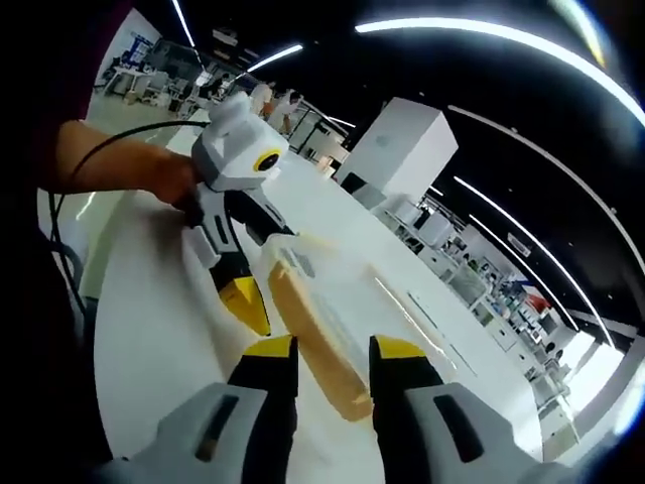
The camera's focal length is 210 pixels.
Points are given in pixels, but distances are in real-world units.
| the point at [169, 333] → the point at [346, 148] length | 4.24 meters |
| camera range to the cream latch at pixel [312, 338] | 0.13 meters |
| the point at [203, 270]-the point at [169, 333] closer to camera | The point at [169, 333] |
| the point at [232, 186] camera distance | 0.17 meters |
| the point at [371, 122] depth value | 3.69 meters |
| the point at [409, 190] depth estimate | 3.32 meters |
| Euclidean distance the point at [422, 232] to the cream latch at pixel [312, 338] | 2.78 meters |
